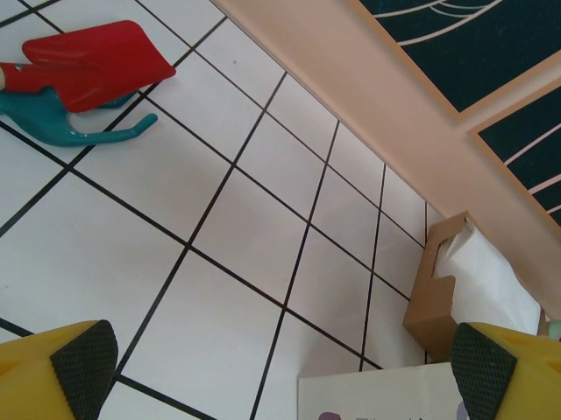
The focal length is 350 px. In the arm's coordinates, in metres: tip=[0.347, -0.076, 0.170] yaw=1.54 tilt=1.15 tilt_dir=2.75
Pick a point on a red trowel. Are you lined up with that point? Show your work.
Red trowel: at (92, 66)
Spot straight below the gripper: (111, 385)
Gap right in the picture ≈ -0.074 m
Gap up in the picture ≈ 0.208 m
Picture right, in the arm's axes = (cos(yaw), sin(yaw)) = (cos(1.54), sin(1.54)) = (0.031, 1.000)
Picture up, in the arm's axes = (-sin(yaw), cos(yaw)) = (-1.000, 0.031)
Move = gap right × picture right + gap up × picture up = -0.074 × (0.031, 1.000) + 0.208 × (-1.000, 0.031) = (-0.210, -0.068) m
Target = tip + move = (0.347, -0.076) + (-0.210, -0.068) = (0.137, -0.144) m
Length of the move = √((-0.210)² + (-0.068)²) = 0.221 m
Lined up (within 0.02 m)? 0.221 ≥ 0.02, so no
